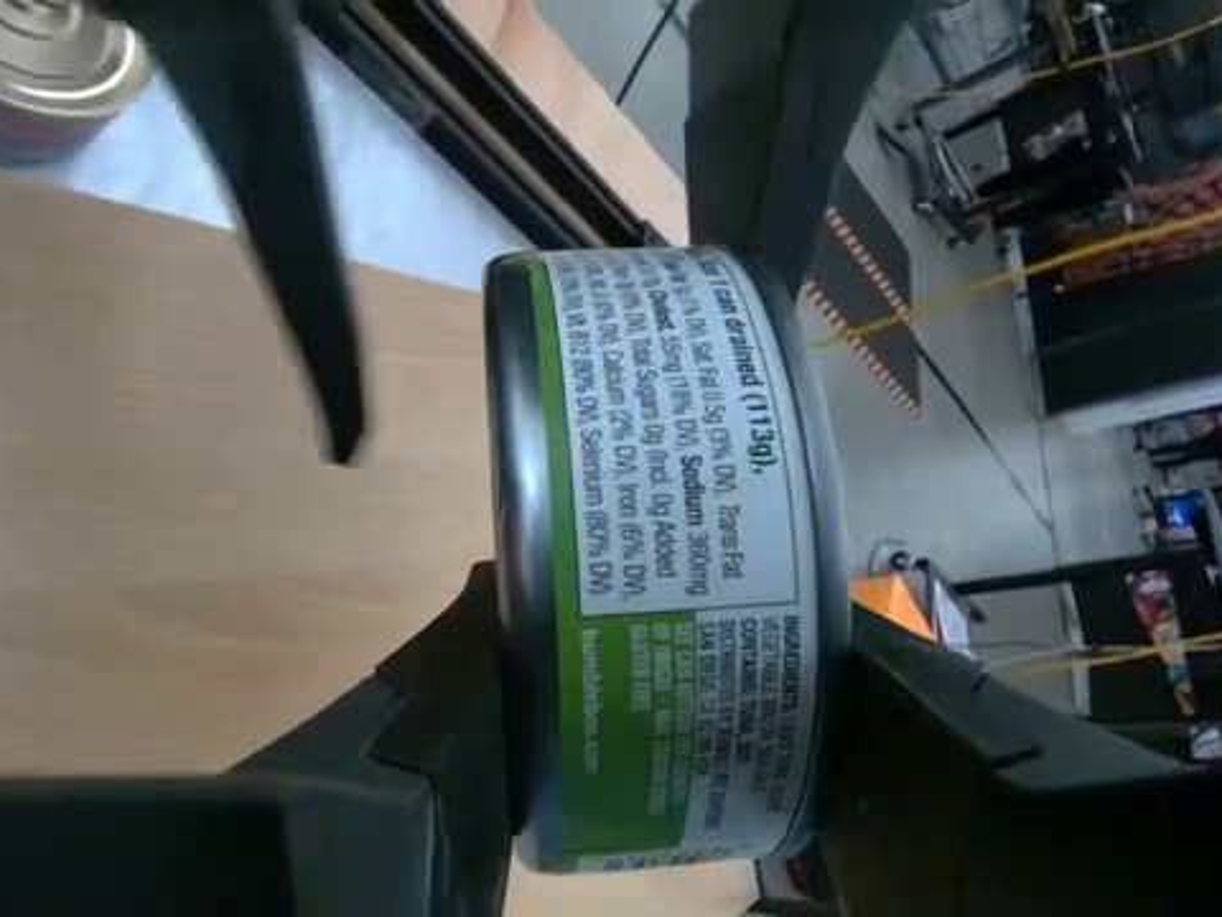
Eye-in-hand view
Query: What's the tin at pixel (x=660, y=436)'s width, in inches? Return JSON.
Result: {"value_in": 1.4}
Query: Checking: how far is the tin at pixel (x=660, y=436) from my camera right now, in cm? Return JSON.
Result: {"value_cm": 8.5}
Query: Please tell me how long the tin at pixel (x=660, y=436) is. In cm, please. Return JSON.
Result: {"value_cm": 7.1}
